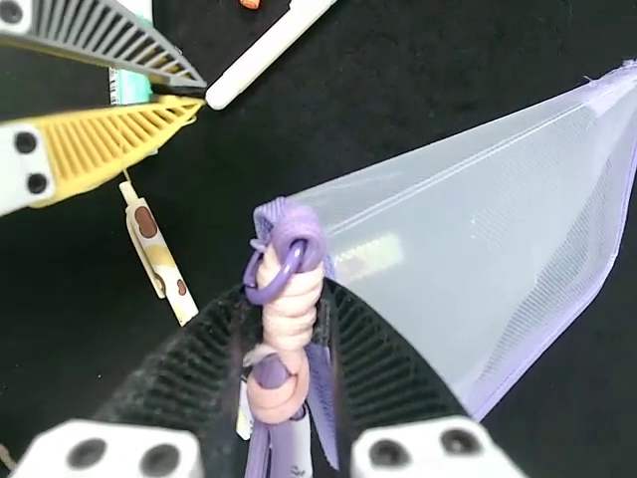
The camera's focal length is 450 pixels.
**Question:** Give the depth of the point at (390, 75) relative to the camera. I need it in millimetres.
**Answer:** Around 250 millimetres.

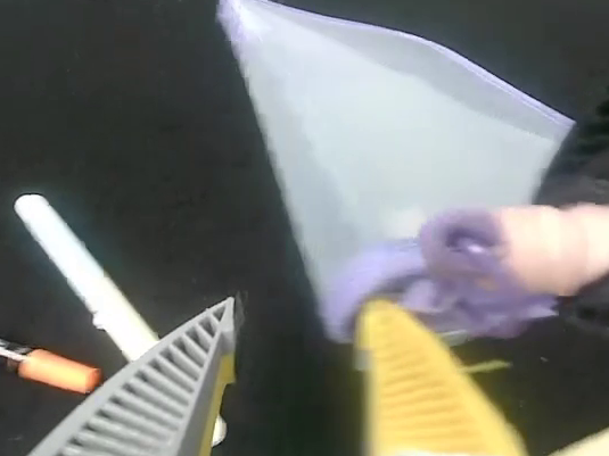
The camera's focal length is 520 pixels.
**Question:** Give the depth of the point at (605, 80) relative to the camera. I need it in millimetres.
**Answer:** Around 312 millimetres.

